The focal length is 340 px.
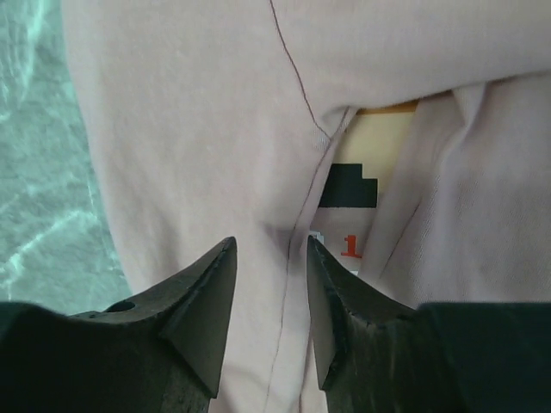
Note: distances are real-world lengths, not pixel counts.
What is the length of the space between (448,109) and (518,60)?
2.5 centimetres

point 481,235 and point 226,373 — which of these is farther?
point 226,373

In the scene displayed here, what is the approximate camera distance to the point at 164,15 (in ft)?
0.472

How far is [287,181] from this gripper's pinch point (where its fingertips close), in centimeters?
3.1

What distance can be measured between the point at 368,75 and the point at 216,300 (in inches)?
3.80

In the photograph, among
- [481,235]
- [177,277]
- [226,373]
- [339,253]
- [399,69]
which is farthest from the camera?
[226,373]

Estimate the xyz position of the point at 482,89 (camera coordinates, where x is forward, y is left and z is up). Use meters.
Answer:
(0.116, -0.070, 0.040)

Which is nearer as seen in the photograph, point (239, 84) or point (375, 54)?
point (375, 54)

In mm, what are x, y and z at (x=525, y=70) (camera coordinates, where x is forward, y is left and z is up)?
(111, -81, 45)

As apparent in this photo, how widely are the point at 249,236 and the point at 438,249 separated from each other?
0.295 feet

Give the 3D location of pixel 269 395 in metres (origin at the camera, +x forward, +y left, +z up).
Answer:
(0.206, 0.008, -0.117)

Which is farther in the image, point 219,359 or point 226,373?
point 226,373

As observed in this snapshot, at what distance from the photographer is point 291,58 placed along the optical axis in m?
0.136

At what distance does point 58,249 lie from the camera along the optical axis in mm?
224

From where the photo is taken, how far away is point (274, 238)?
170mm

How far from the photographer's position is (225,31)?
140 millimetres

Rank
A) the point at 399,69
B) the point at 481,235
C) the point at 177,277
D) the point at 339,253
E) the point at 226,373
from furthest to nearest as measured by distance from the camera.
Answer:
1. the point at 226,373
2. the point at 339,253
3. the point at 481,235
4. the point at 399,69
5. the point at 177,277

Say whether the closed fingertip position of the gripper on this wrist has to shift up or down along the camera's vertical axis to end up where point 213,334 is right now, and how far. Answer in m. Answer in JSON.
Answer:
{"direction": "down", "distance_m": 0.021}

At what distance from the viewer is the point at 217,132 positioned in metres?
0.160

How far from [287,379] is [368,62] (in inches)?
6.80

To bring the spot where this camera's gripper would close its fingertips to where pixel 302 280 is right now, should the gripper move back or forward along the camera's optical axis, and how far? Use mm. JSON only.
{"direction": "forward", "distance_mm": 24}

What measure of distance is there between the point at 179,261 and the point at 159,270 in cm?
1.2

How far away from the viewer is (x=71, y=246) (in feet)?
0.722

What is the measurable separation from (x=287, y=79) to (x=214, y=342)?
4.07 inches

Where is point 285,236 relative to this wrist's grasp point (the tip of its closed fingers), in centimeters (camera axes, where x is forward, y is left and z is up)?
(1.7, -0.7, 0.3)

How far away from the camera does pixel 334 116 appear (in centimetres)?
13.9

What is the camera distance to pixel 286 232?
0.543 feet
